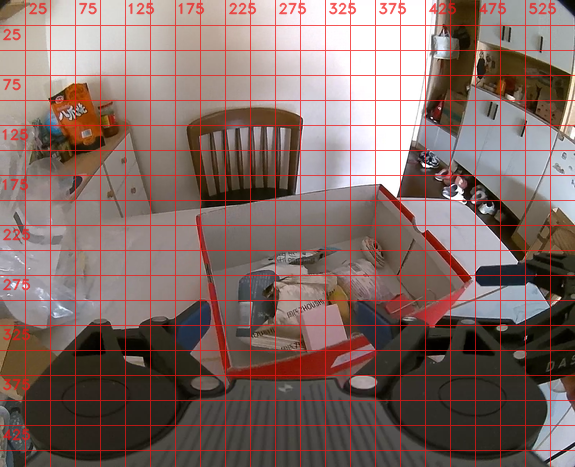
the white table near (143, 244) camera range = 44 cm
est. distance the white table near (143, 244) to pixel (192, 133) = 64 cm
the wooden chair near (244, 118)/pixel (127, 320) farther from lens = the wooden chair near (244, 118)
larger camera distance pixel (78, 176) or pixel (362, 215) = pixel (78, 176)
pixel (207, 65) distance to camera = 82 cm
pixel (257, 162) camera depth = 112 cm
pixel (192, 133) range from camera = 92 cm
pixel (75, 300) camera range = 31 cm
